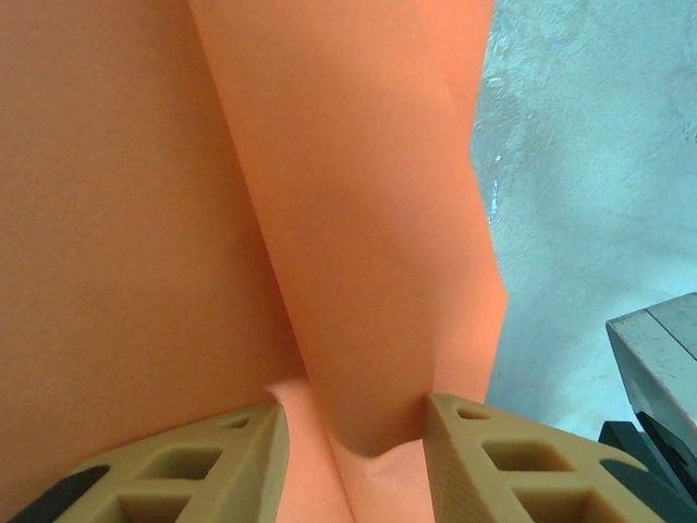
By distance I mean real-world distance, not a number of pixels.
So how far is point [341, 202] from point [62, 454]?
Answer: 6.1 centimeters.
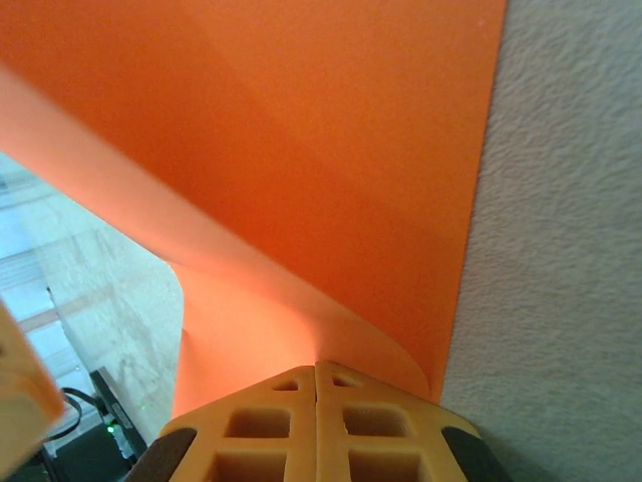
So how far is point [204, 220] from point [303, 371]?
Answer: 4.2 centimeters.
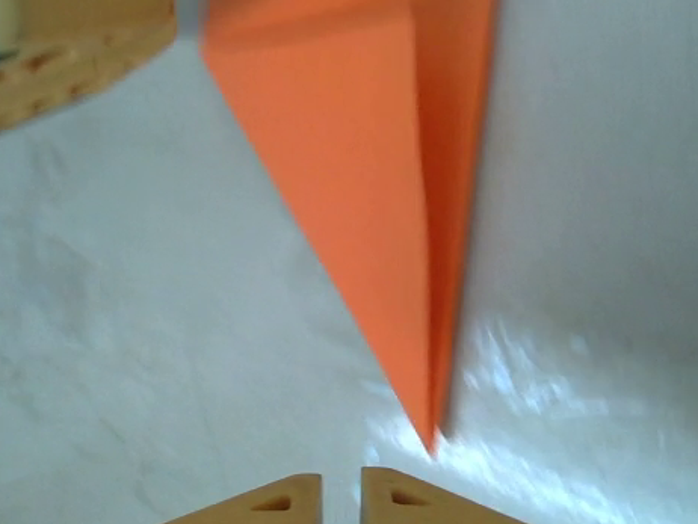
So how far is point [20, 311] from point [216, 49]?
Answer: 18.3 centimeters.
